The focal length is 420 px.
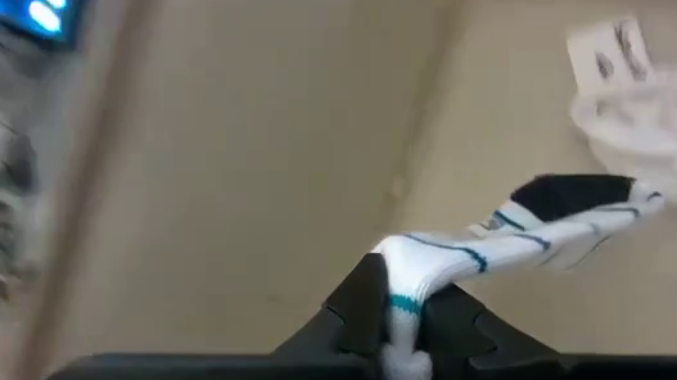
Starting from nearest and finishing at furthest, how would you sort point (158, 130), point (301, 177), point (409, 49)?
1. point (158, 130)
2. point (301, 177)
3. point (409, 49)

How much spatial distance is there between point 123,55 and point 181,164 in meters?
0.04

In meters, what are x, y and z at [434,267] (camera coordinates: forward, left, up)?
(0.085, -0.020, -0.016)

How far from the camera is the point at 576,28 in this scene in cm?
24.0

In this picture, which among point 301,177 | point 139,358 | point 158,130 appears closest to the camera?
point 139,358

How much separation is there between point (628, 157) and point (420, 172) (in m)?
0.12

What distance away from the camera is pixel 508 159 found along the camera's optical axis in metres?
0.25

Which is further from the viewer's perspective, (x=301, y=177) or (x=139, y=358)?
(x=301, y=177)

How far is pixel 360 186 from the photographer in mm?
232

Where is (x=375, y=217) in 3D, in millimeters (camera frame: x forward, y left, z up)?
(258, -24, -17)

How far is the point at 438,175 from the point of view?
275mm

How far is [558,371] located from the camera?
3.5 centimetres

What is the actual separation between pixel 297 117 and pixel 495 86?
149mm

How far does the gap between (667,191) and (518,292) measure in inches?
3.68

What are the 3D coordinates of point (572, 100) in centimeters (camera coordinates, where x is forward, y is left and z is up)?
(23.8, -13.7, 5.2)

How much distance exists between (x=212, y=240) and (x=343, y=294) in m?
0.09

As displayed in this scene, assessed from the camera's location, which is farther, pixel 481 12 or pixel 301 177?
pixel 481 12

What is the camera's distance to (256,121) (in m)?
0.16

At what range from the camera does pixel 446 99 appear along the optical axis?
27.6cm

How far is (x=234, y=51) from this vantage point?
143 mm

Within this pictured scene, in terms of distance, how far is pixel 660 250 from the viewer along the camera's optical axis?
0.21 m

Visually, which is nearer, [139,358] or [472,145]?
[139,358]

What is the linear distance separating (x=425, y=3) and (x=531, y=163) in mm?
112
